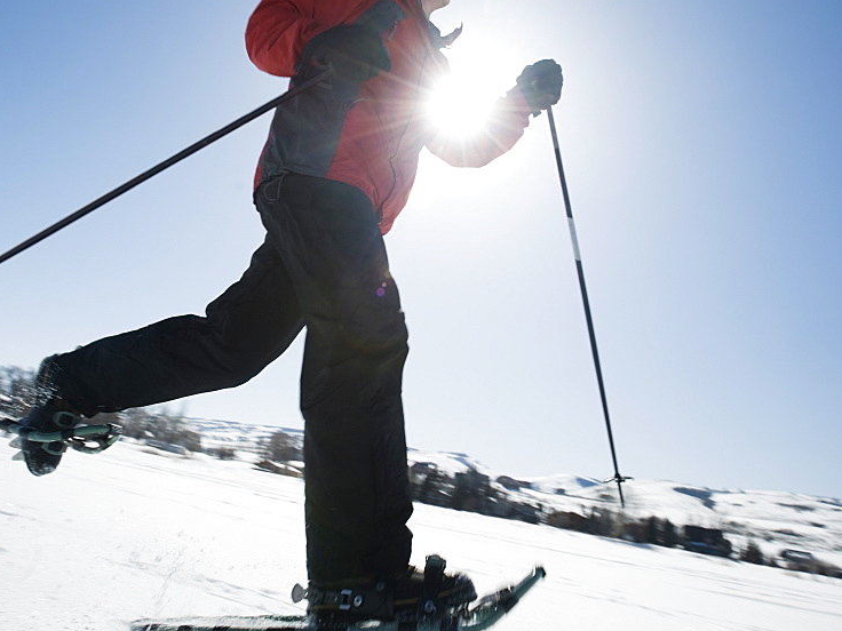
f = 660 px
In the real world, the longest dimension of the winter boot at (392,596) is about 29.7cm.
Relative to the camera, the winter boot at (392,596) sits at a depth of 117.6cm.
